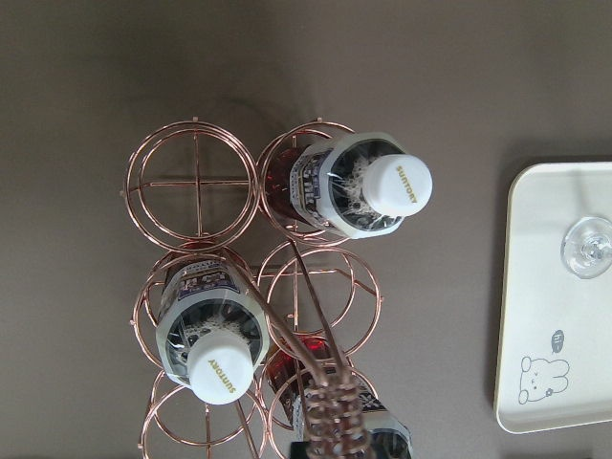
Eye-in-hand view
1. Estimate the distance from the camera to the surface at (92, 101). I need it in mm. Number only.
384
2. Which is the far one, the surface at (478, 372) or the surface at (214, 123)?
surface at (478, 372)
3. Looking at this photo, is the surface at (212, 105) or the surface at (579, 364) farther from where the picture was taken?
surface at (579, 364)
